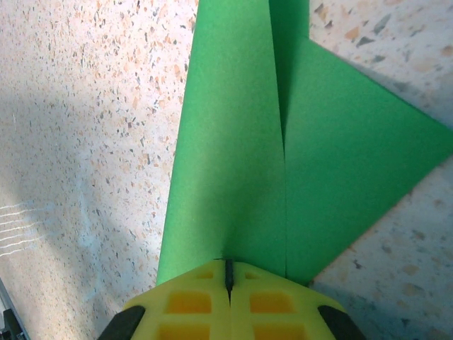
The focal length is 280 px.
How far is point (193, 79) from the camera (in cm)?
8.7
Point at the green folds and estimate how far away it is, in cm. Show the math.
Position in the image: (283, 156)
Edge pixels: (179, 133), (427, 171)
Span in pixels = √((427 − 179)² + (171 − 133)²) = 251 px
Physical span ≈ 7.1 cm
Depth = focal length × physical span / span in pixels = 280 × 7.1 / 251 = 7.9 cm
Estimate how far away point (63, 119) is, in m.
0.185
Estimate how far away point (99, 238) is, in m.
0.171
